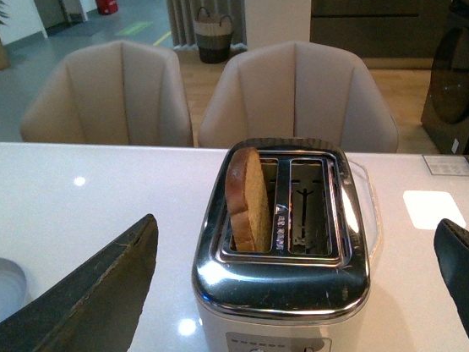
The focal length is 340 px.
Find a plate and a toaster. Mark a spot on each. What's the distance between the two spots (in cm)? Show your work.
Plate: at (11, 277), depth ≈ 49.4 cm
Toaster: at (295, 297), depth ≈ 26.3 cm
Offset in the image plane ≈ 40.8 cm
Depth offset = 49.4 - 26.3 = 23.1 cm
Distance = √(offset in the image plane² + depth offset²) = √(40.8² + 23.1²) = 46.9 cm
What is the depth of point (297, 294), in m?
0.26
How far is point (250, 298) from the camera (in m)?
0.26
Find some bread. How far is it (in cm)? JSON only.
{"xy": [246, 195], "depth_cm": 30.7}
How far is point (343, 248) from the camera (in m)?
0.30
